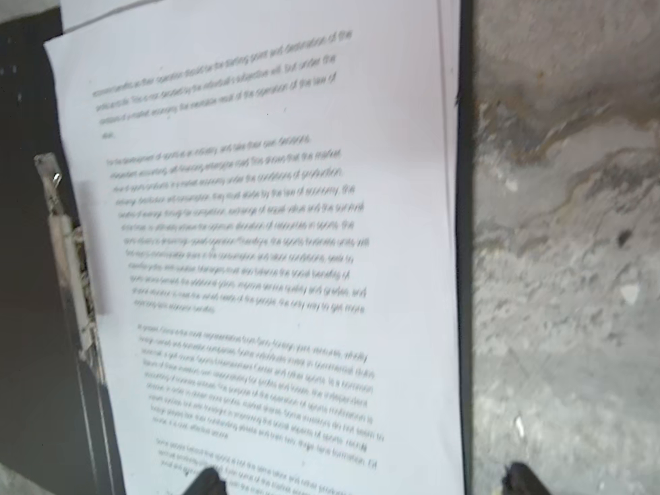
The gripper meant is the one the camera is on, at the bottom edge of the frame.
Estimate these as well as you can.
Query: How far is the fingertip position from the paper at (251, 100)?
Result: 0.146 m in a straight line.
